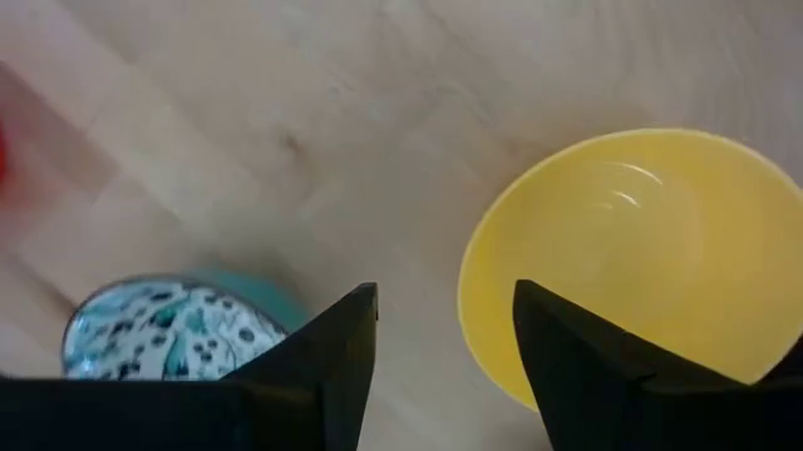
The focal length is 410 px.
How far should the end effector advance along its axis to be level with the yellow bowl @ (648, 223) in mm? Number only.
65
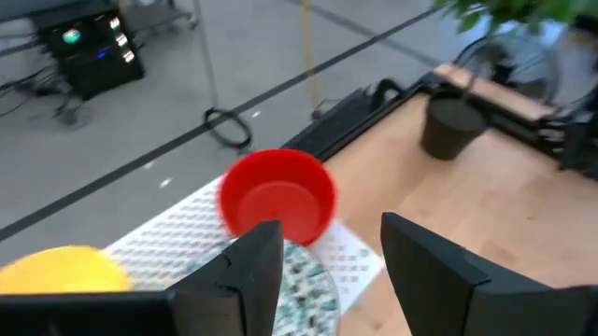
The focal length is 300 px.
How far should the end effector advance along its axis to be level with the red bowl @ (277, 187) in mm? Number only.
237
